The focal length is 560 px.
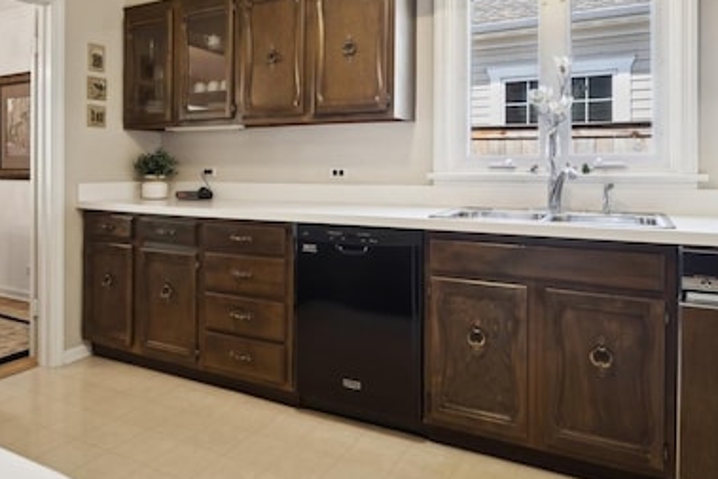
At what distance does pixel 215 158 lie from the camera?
3.74 meters

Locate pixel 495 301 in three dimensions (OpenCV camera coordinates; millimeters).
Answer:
(549, 243, 2341)

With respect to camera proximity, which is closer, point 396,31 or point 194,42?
point 396,31

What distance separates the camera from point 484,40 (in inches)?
113

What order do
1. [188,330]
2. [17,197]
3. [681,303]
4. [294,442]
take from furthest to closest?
[17,197] > [188,330] > [294,442] > [681,303]

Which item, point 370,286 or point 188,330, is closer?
point 370,286

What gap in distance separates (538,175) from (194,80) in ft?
7.07

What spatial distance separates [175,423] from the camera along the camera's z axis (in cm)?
270

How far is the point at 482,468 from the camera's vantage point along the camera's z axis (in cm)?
240

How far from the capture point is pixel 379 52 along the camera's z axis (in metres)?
2.81

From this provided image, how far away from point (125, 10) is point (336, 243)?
2.41 metres

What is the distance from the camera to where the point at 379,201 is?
3.15 metres

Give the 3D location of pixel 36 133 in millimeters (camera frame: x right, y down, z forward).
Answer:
(-1989, -657, 3273)

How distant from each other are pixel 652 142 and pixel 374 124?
4.57ft

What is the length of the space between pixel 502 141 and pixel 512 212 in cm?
40

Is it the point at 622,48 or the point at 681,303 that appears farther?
the point at 622,48

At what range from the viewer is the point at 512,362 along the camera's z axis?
7.70ft

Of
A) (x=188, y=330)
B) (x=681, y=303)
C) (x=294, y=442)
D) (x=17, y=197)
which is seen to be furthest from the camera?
(x=17, y=197)

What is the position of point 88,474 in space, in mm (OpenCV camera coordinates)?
(-1078, 919, 2263)

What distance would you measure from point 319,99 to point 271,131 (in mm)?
620

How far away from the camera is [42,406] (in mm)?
2838

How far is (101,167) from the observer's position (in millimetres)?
3564

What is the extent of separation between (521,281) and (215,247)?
1576mm
